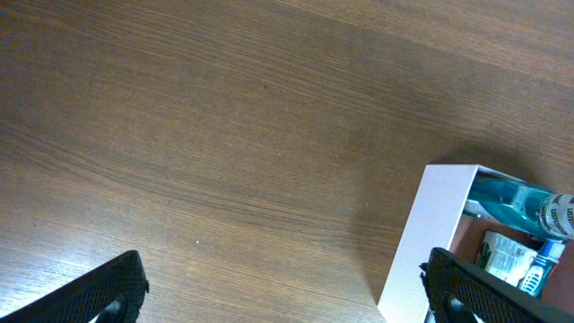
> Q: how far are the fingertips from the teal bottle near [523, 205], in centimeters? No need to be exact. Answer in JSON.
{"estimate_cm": 23}
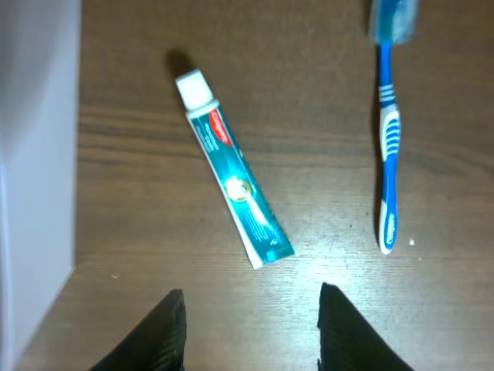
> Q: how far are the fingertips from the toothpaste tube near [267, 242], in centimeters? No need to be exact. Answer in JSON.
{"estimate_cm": 14}
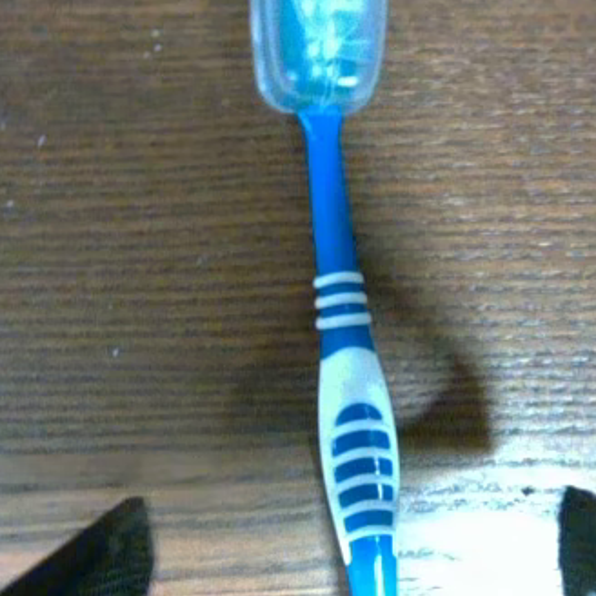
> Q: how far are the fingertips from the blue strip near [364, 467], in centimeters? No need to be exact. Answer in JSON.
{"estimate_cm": 1}
